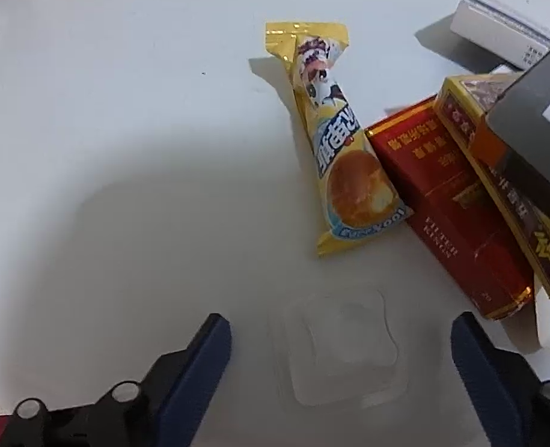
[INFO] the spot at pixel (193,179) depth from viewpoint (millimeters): 155
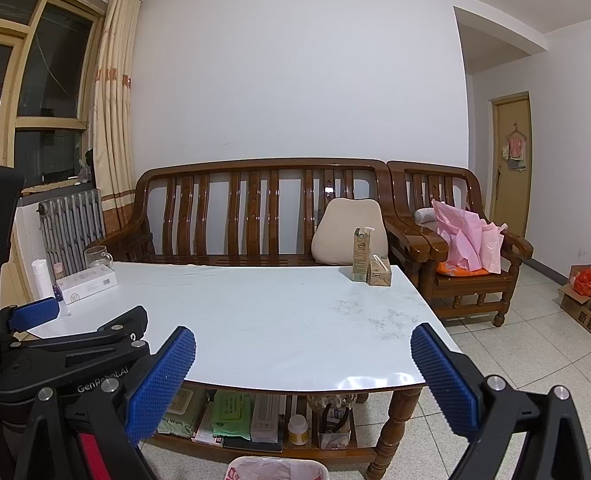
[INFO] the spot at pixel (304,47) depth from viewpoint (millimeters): 1475
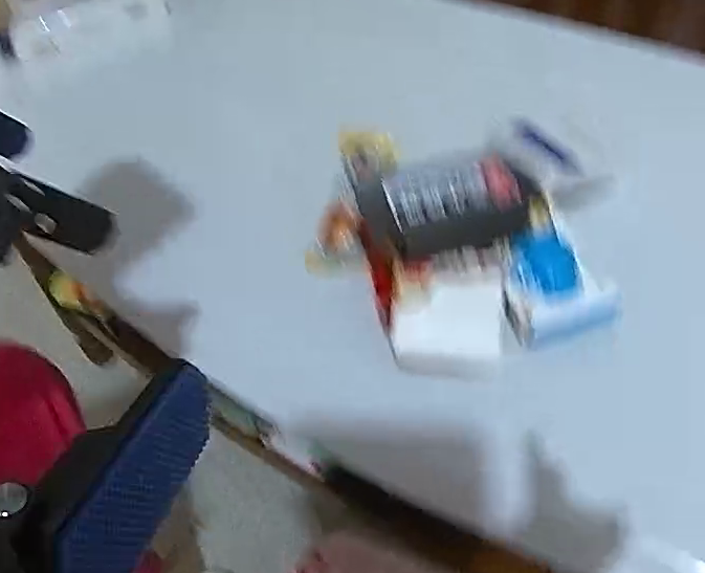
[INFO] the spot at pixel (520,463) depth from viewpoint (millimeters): 305
